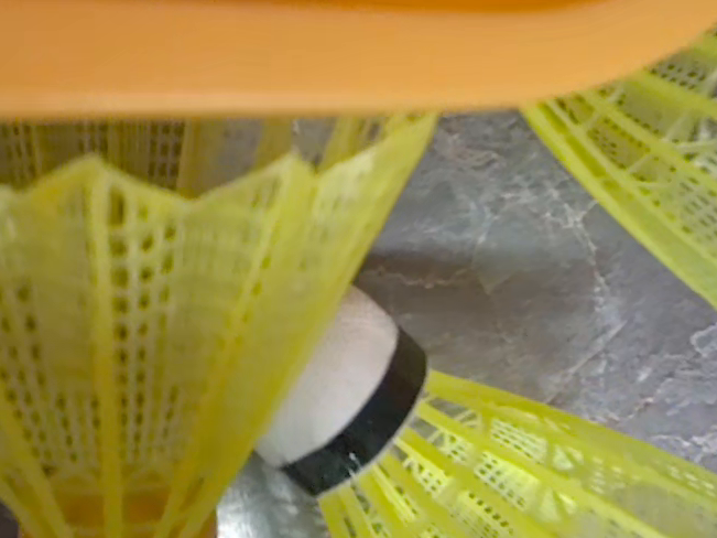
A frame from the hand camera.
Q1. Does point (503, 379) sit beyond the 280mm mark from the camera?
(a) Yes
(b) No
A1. b

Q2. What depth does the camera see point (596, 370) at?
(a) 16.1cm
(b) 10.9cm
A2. a

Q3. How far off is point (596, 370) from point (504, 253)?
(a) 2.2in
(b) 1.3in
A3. b

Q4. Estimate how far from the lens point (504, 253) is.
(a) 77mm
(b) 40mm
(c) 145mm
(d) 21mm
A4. c

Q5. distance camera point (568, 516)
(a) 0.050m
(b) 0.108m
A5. b

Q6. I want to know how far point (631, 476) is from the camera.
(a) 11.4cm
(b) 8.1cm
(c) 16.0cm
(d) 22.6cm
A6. a

